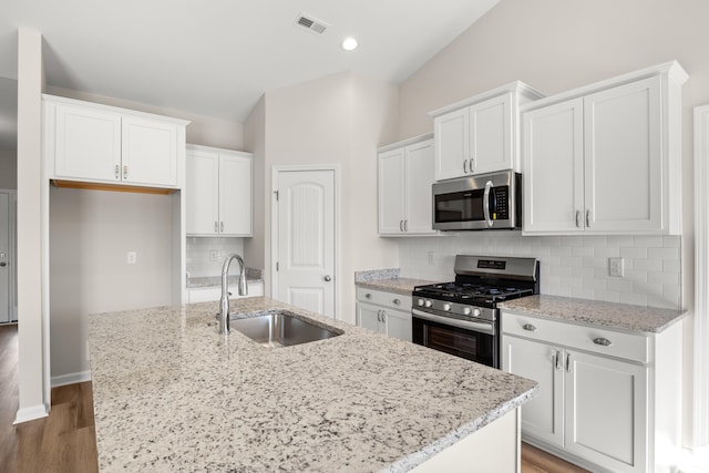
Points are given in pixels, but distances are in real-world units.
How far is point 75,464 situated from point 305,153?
296cm

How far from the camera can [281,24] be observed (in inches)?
122

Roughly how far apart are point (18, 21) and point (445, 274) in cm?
381

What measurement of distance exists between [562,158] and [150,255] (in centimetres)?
378

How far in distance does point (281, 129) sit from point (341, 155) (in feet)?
2.25

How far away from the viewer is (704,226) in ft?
7.21

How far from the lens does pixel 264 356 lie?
1362mm

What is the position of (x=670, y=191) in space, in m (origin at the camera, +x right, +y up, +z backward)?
(1.70, 0.24, -2.08)

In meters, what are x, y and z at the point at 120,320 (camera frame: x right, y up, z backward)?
(-1.18, -0.43, -1.96)

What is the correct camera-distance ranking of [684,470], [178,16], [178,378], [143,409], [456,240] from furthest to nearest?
[456,240] > [178,16] > [684,470] > [178,378] > [143,409]

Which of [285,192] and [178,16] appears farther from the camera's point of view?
[285,192]

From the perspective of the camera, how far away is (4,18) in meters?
2.61

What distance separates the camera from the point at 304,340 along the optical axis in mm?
2006

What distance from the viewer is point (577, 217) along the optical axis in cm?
241

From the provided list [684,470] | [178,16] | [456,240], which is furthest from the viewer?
[456,240]

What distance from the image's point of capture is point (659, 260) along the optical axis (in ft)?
7.70

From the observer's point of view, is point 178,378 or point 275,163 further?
point 275,163

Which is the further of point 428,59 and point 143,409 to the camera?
point 428,59

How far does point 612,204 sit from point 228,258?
2151 mm

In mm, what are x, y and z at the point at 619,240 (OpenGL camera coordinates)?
(1720, -29, -2510)

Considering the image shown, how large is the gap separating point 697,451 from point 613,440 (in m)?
0.67

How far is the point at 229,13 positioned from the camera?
2.91m

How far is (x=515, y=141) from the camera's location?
2.68 meters
